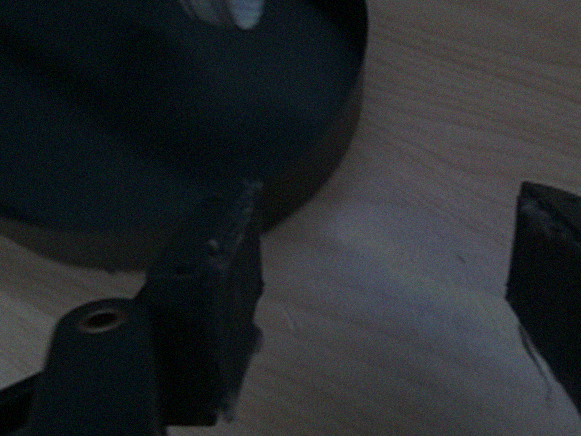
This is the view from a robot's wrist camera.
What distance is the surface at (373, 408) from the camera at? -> 14.8cm
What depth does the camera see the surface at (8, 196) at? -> 18.7cm
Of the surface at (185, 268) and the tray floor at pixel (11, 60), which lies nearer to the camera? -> the surface at (185, 268)
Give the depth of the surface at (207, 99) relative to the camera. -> 19.9cm
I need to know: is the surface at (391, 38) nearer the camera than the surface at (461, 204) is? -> no
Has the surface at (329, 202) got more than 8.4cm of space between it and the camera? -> yes
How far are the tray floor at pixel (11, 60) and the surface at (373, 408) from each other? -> 18.6cm
